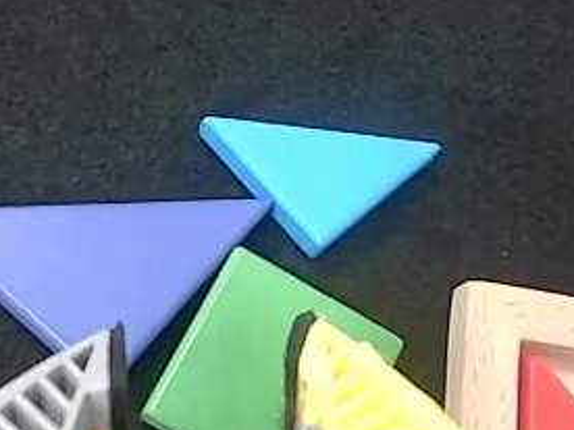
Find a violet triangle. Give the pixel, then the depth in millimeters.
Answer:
(94,258), 167 millimeters

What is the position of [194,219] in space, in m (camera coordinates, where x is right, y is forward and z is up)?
(-0.017, 0.174, -0.001)

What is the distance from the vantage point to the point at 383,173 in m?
0.19

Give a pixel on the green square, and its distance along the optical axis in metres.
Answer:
(248, 316), 0.168 metres

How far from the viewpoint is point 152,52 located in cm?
19.3

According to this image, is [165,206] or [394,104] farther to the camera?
[394,104]

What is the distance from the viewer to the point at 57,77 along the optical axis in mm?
187

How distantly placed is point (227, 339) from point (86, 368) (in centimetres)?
4.6

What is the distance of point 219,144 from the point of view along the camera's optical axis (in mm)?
186

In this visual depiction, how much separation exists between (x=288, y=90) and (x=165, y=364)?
0.06m

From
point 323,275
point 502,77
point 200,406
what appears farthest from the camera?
point 502,77

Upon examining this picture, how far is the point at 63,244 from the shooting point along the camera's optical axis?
6.58 inches

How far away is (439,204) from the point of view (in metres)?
0.19

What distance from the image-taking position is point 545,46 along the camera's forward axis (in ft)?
0.70

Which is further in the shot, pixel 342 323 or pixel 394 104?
pixel 394 104

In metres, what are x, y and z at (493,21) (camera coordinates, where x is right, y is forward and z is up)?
(0.044, 0.212, 0.042)

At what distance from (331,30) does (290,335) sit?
2.97 inches

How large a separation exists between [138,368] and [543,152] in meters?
0.10

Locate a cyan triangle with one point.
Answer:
(333,169)

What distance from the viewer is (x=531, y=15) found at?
0.21 m
